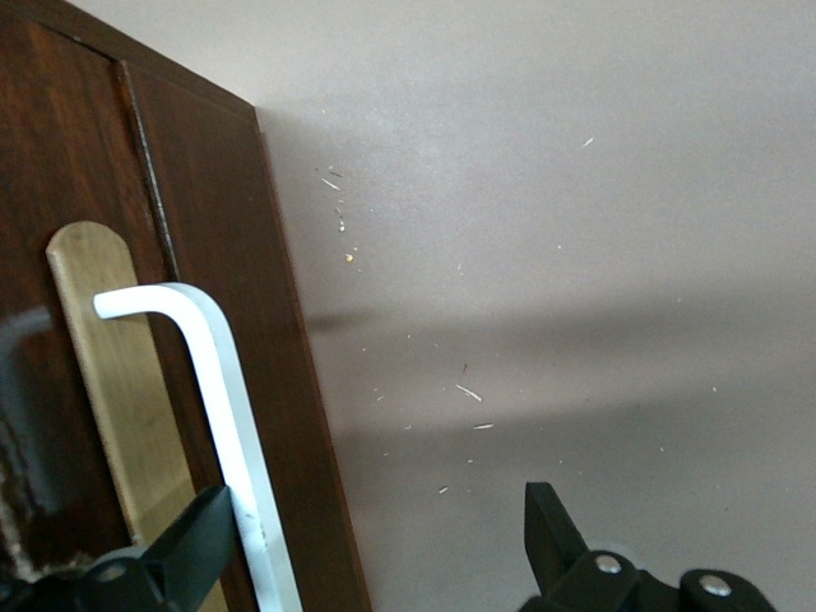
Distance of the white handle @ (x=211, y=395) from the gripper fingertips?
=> approx 2.6 inches
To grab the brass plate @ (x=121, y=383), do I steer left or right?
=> Pretty sure it's left.
